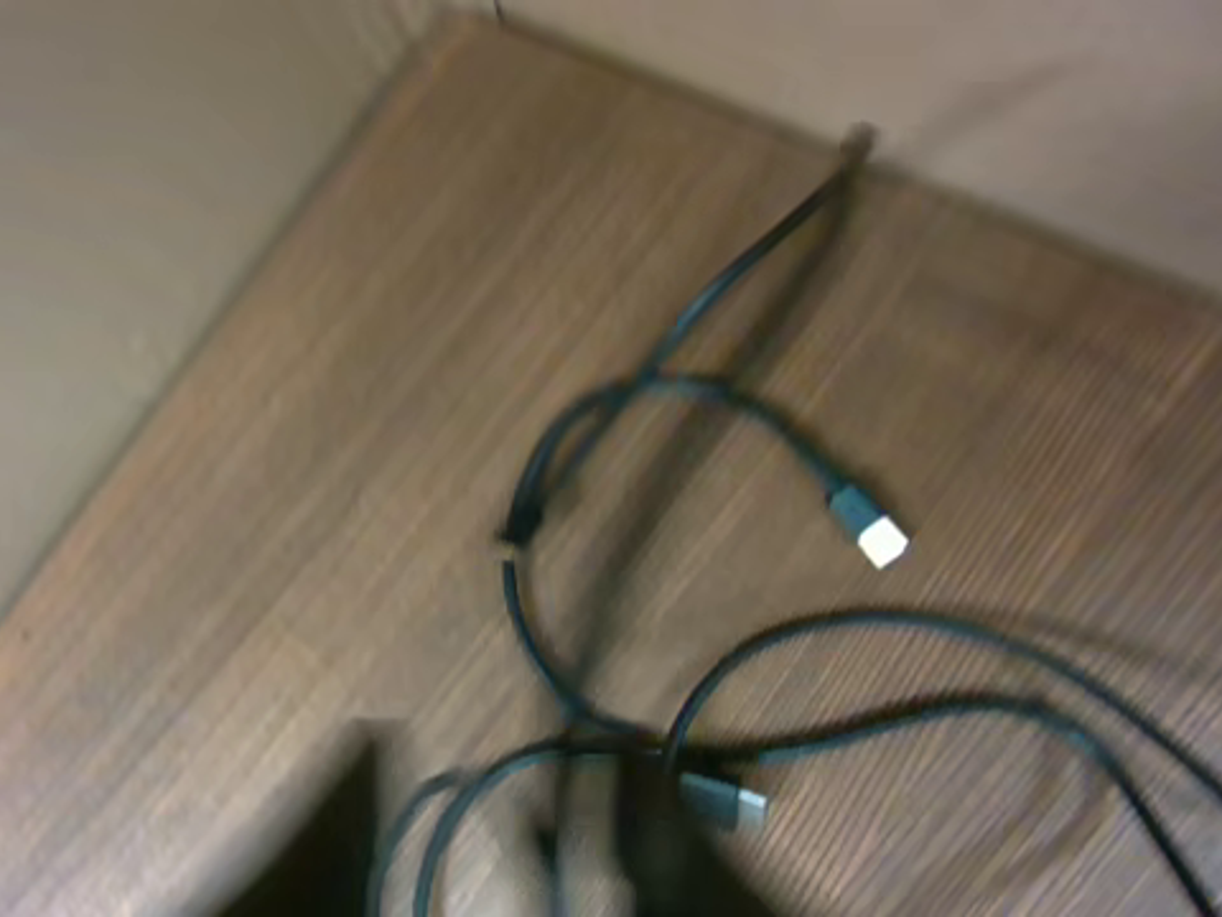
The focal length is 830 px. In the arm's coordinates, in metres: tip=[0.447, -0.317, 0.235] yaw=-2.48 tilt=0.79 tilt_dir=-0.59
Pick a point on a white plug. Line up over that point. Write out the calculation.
White plug: pixel (879, 538)
Spot straight below the gripper: (700, 736)
Offset right in the picture ≈ 0.070 m
Offset up in the picture ≈ 0.071 m
Picture right, in the arm's axes = (cos(yaw), sin(yaw)) = (cos(-2.48), sin(-2.48)) = (-0.789, -0.614)
Picture up, in the arm's axes = (-sin(yaw), cos(yaw)) = (0.614, -0.789)
Move = offset right × picture right + offset up × picture up = 0.070 × (-0.789, -0.614) + 0.071 × (0.614, -0.789) = (-0.012, -0.099) m
Goal = tip + move = (0.447, -0.317) + (-0.012, -0.099) = (0.435, -0.416) m
Distance to move = √((-0.012)² + (-0.099)²) = 0.100 m
Lined up before the move (within 0.02 m)? 0.100 ≥ 0.02, so no
